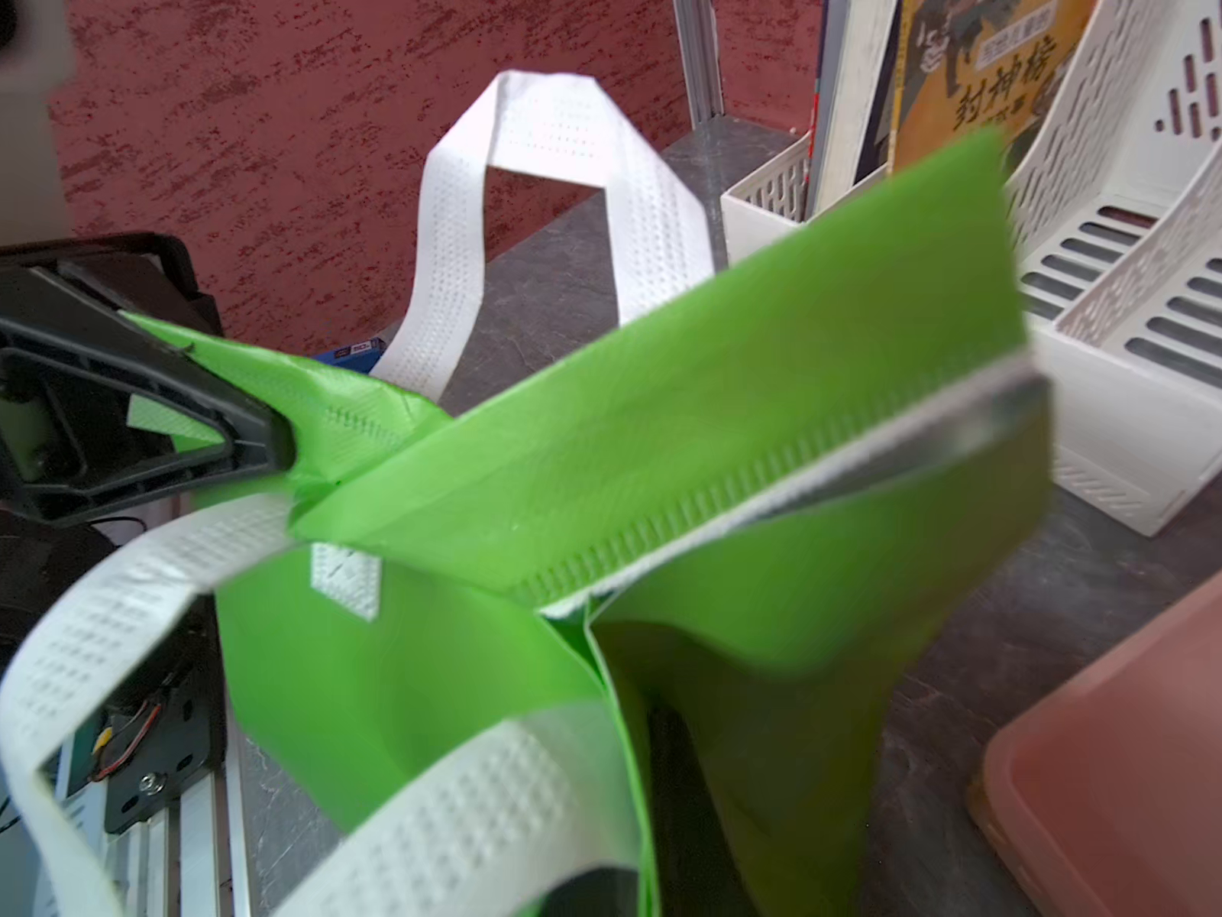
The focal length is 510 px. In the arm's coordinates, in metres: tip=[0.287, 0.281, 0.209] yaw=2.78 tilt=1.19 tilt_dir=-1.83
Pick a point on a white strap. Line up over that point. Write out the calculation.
White strap: pixel (544, 125)
Spot straight below the gripper: (758, 855)
Gap right in the image ≈ -0.021 m
Gap up in the image ≈ 0.142 m
Image right, in the arm's axes = (cos(yaw), sin(yaw)) = (cos(2.78), sin(2.78)) = (-0.935, 0.354)
Image up, in the arm's axes = (-sin(yaw), cos(yaw)) = (-0.354, -0.935)
Move = gap right * image right + gap up * image up = -0.021 * (-0.935, 0.354) + 0.142 * (-0.354, -0.935) = (-0.031, -0.140) m
Goal = tip + move = (0.287, 0.281) + (-0.031, -0.140) = (0.256, 0.141) m
Length of the move = sqrt((-0.031)^2 + (-0.140)^2) = 0.143 m
Lined up to begin with (within 0.02 m)? 0.143 >= 0.02, so no
